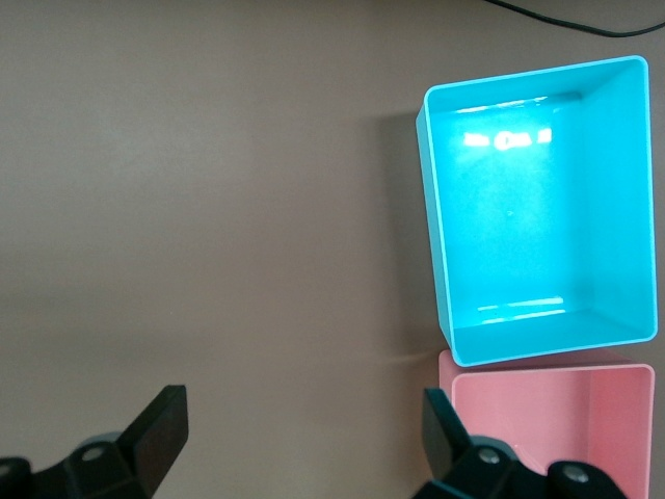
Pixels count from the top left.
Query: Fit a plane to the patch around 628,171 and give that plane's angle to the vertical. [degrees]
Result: 2
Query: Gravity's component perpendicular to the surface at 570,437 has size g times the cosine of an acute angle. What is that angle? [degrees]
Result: 0
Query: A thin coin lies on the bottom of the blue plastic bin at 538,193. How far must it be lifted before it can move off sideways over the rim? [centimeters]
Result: 10.1
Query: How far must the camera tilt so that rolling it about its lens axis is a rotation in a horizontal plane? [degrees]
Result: 6
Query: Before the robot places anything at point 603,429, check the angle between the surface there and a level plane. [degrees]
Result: 82
